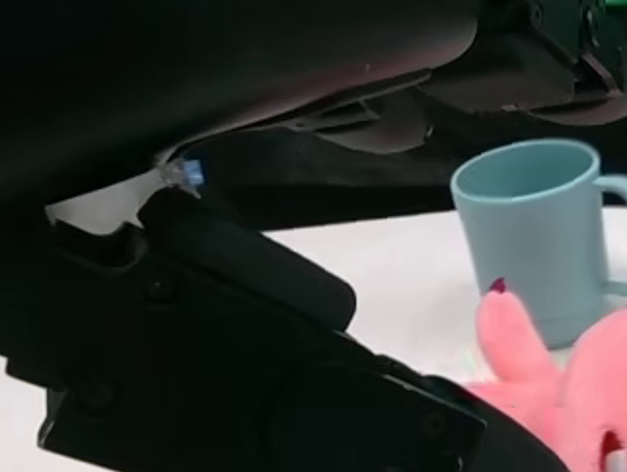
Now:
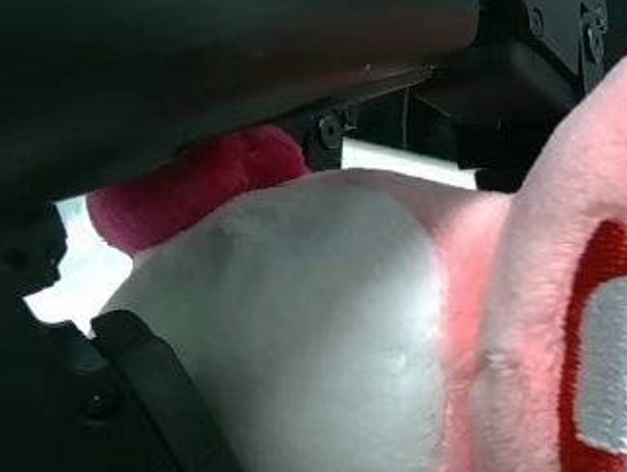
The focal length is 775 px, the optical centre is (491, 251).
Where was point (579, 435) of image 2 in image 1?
moved
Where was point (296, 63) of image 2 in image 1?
on the gripper
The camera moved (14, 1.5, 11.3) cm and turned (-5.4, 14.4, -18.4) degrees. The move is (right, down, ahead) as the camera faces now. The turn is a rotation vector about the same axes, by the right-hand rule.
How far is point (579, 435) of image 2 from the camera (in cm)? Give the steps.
In image 1: it moved, so can't triangulate
Depth ≈ 7.4 cm
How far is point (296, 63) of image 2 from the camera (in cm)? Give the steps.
In image 1: it moves with the camera, so can't triangulate
Depth ≈ 7.0 cm
